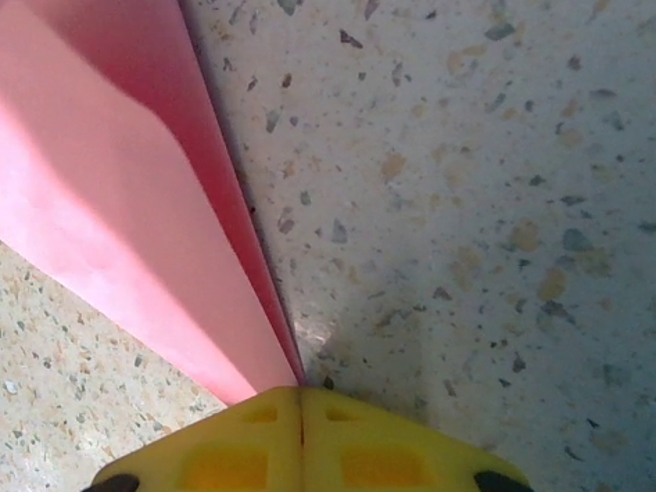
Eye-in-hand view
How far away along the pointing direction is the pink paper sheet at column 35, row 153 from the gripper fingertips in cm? 4.1
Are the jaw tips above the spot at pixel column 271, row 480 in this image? yes
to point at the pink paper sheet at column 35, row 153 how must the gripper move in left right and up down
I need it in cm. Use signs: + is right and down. (-5.8, -3.3)
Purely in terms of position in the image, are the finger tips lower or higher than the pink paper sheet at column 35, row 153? lower
